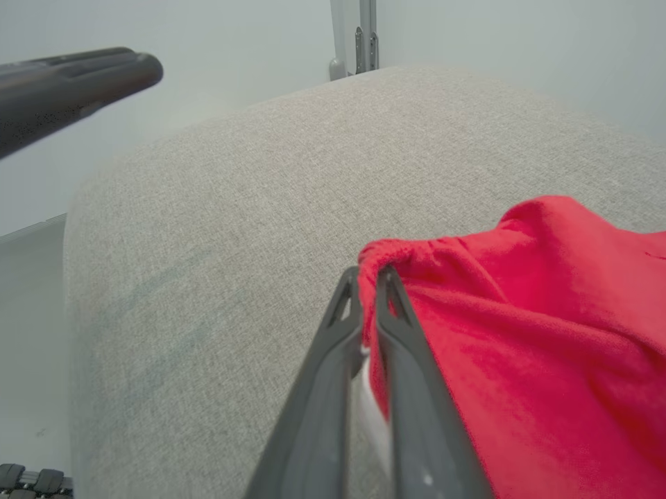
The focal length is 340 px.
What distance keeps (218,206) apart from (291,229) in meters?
0.07

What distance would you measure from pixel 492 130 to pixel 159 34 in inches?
25.93

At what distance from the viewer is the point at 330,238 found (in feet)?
0.71

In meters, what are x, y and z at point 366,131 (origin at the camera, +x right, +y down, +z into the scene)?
(0.030, -0.106, 0.306)

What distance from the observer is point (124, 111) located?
2.243 feet

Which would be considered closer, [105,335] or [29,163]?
[105,335]

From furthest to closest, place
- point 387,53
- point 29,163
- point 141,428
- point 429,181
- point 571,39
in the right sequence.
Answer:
point 387,53
point 29,163
point 571,39
point 429,181
point 141,428

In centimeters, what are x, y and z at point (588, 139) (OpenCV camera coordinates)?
(21.4, -9.2, 26.9)

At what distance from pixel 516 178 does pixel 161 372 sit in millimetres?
250

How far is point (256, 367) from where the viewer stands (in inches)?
6.65

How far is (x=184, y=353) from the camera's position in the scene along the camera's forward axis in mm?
184

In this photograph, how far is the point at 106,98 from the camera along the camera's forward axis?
0.385 ft

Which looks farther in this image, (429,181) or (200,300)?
(429,181)

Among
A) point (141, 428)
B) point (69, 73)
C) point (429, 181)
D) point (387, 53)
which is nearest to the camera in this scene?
point (69, 73)

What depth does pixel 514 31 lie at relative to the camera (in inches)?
25.10

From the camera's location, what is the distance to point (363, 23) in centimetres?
102.1

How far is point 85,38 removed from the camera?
58.5cm

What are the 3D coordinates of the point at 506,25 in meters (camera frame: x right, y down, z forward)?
(0.343, -0.446, 0.646)

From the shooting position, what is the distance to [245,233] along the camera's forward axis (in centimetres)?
23.4

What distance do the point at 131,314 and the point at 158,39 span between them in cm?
65.1

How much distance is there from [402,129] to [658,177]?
19.5 centimetres

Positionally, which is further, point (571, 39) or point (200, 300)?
point (571, 39)

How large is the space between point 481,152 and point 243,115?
0.26 metres
